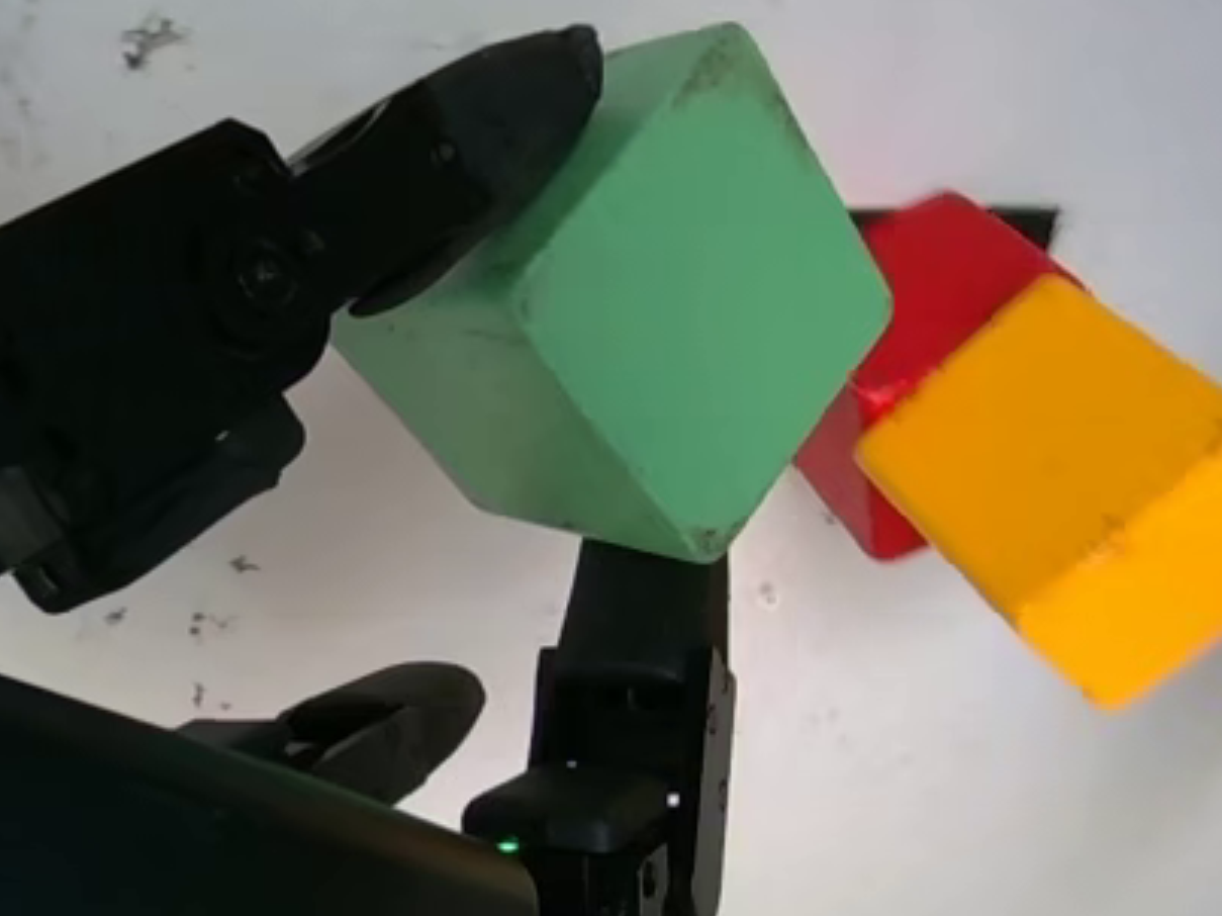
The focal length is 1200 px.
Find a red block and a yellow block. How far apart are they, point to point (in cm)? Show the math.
Red block: pixel (950, 262), depth: about 23.4 cm
Yellow block: pixel (1120, 505), depth: about 18.4 cm
Gap in the image plane: about 5.1 cm
Depth gap = 23.4 - 18.4 = 5.0 cm
Distance = sqrt(gap in the image plane^2 + depth gap^2) = sqrt(5.1^2 + 5.0^2) = 7.1 cm
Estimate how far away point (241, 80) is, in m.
0.199
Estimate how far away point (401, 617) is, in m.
0.298
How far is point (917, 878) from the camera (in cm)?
47.4
